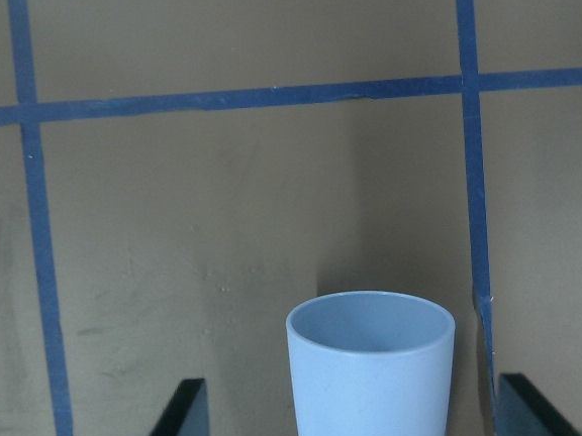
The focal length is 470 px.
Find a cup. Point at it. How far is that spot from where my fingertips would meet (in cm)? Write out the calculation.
Where the fingertips would meet: at (349, 386), depth ≈ 16.0 cm
Cup: at (349, 329), depth ≈ 25.7 cm
Ahead = object depth − fingertip depth = 25.7 − 16.0 = 9.7 cm
Right of the fingertips ≈ 0.7 cm
Down from the fingertips ≈ 0.4 cm
Total distance = √(ahead² + right² + down²) = √(9.7² + 0.7² + 0.4²) = 9.7 cm
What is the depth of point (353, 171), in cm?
25.7
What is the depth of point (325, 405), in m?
0.201
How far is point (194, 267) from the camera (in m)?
0.255
